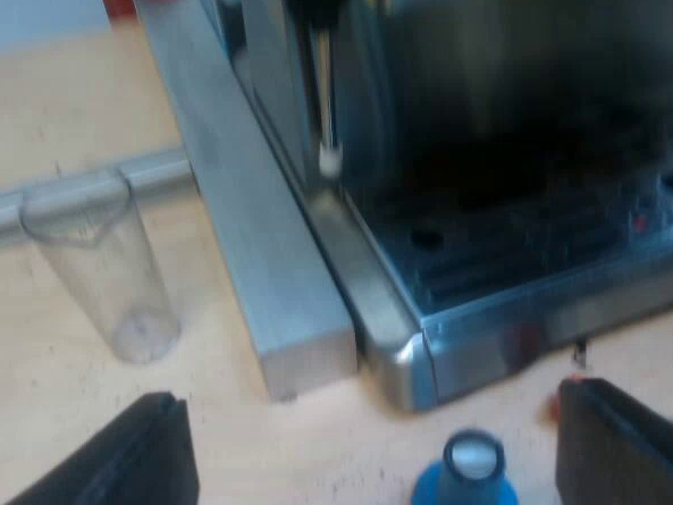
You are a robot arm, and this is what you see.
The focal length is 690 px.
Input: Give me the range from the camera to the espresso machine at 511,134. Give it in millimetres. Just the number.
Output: 430
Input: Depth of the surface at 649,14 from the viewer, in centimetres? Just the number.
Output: 40.7
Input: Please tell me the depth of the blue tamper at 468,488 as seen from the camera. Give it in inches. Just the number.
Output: 10.6
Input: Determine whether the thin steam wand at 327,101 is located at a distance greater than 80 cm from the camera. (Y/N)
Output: N
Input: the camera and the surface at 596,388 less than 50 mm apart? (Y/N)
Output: N
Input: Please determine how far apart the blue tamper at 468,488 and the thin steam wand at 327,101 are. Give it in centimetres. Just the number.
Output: 19.9
